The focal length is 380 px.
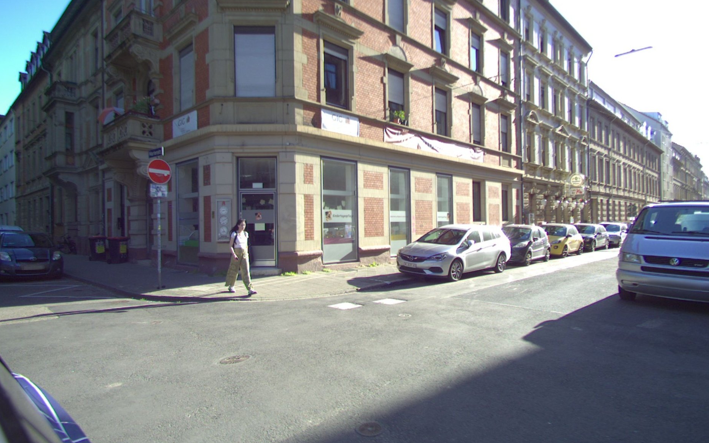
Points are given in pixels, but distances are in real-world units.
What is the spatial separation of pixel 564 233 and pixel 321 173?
12.3 m

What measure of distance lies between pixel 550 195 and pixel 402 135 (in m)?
15.5

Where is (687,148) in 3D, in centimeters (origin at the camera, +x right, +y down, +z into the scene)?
(6715, -1438, 7722)

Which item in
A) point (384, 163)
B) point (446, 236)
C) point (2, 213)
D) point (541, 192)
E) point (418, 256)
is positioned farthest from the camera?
point (2, 213)

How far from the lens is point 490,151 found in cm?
1964

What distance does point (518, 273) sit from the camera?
1083cm

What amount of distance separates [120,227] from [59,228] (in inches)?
397

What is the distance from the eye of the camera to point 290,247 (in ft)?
36.5

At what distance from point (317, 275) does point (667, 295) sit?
7543mm

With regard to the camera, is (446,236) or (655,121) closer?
(446,236)

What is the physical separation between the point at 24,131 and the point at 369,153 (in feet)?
108

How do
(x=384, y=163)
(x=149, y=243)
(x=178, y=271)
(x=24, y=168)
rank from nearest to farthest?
(x=178, y=271), (x=384, y=163), (x=149, y=243), (x=24, y=168)

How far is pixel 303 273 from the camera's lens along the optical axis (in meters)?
10.9

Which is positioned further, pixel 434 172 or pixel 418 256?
pixel 434 172

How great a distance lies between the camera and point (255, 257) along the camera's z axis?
11335mm

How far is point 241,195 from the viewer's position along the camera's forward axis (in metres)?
11.4

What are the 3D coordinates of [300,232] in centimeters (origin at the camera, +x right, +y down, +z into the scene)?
(-162, 33, 1122)

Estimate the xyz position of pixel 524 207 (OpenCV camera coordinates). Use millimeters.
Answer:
(10011, -763, 22401)

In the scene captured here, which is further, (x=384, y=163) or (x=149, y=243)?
(x=149, y=243)

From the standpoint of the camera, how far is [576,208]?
2910 cm

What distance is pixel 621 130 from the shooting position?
39.9 metres

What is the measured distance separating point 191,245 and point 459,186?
38.1 feet

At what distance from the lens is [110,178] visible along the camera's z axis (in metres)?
16.8
